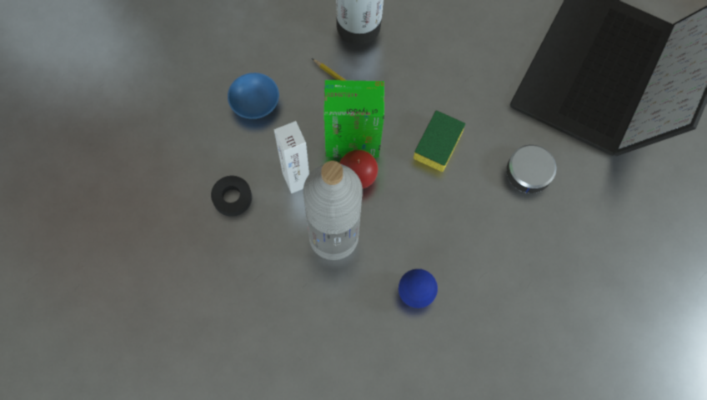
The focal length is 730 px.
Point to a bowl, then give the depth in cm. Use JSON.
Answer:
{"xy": [253, 95], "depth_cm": 139.1}

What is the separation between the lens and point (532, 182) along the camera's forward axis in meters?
1.309

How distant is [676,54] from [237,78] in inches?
32.29

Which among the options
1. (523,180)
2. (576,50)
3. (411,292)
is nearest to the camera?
(411,292)

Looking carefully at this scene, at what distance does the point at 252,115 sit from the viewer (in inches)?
54.02

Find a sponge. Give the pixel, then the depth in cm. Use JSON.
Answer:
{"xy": [438, 141], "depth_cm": 133.2}

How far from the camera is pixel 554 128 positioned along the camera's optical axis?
54.48 inches

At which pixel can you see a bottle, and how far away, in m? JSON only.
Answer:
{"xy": [333, 209], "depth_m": 1.059}

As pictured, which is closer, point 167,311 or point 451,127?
point 167,311

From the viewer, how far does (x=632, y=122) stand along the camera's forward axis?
1361mm

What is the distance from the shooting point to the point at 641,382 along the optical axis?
1.229m

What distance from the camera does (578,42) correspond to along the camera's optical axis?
4.707ft

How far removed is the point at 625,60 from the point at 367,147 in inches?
21.41

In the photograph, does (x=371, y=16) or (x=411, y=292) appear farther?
(x=371, y=16)

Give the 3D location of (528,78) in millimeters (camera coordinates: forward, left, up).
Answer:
(1405, -335, 232)

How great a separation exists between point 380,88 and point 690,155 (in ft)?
2.020

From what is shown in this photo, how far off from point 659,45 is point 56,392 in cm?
127.1

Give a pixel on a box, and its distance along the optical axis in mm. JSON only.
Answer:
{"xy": [353, 117], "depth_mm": 1198}

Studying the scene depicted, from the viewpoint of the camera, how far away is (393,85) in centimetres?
140.9

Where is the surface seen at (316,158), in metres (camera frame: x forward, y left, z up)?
(1.354, 0.069, 0.076)

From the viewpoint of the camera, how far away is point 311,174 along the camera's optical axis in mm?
1082
